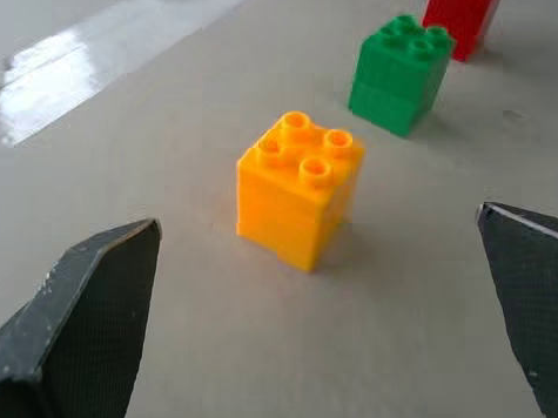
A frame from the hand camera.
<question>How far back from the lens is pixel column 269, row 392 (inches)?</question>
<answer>Approximately 5.2in</answer>
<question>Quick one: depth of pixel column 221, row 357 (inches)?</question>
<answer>Approximately 5.4in</answer>
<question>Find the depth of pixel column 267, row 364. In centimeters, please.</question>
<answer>Approximately 13.7cm</answer>
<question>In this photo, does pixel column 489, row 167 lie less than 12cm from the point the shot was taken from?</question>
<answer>Nope</answer>
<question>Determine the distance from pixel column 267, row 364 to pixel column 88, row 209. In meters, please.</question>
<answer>Approximately 0.088m</answer>
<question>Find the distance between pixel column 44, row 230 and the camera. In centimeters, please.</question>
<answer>Approximately 16.3cm</answer>
